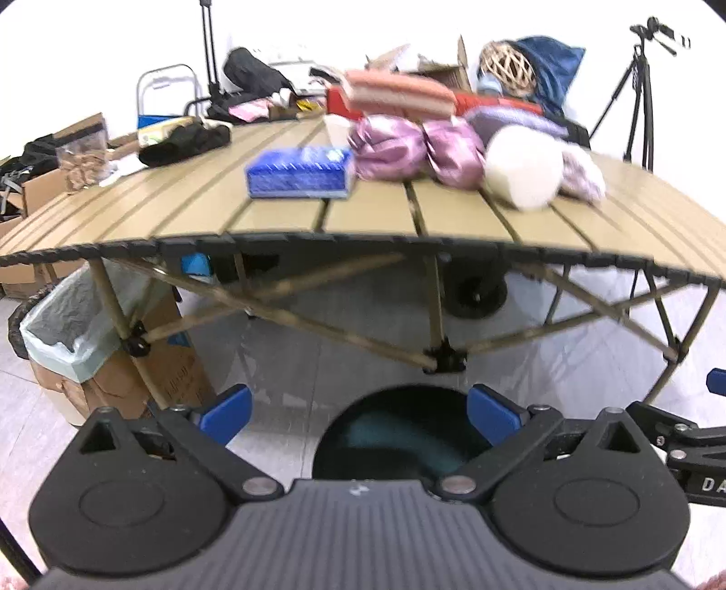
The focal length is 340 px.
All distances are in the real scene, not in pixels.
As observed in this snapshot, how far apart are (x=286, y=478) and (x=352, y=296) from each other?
0.536 m

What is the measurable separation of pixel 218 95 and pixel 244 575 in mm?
1046

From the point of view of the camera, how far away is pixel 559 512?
1.72 inches

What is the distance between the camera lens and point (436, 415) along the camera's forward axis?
1.243 ft

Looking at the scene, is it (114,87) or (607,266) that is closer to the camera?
(607,266)

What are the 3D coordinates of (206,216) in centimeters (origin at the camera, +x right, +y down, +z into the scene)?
(-10.6, -6.0, 21.0)

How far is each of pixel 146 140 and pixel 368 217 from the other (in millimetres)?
597

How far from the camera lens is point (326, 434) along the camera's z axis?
0.317 meters

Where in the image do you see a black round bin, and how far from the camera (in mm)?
[399, 431], 388 mm

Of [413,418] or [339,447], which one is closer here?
[339,447]

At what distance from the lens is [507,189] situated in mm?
205

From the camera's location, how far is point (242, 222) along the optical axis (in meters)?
0.198

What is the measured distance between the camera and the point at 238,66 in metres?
0.867

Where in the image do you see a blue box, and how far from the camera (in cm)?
(300, 175), 21.5 cm

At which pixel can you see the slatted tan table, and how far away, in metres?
(372,218), 0.197 metres

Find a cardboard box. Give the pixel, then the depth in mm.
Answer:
(168,368), 489 mm

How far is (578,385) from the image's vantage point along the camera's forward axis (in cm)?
66.9

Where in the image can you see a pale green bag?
(68, 327)

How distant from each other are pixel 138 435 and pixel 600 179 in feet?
1.185

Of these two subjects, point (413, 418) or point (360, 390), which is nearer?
point (413, 418)

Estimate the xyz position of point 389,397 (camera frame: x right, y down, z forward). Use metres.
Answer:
(0.033, 0.104, 0.366)

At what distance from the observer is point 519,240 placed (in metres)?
0.180
